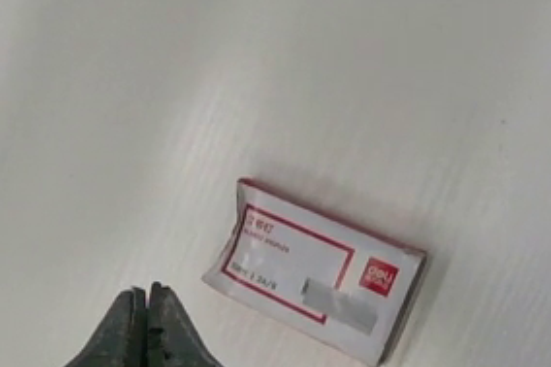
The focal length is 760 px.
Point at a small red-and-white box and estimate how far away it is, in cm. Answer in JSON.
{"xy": [342, 282], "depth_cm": 24.6}
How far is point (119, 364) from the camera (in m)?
0.10
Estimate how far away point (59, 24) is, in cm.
32.0
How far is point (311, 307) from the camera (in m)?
0.25
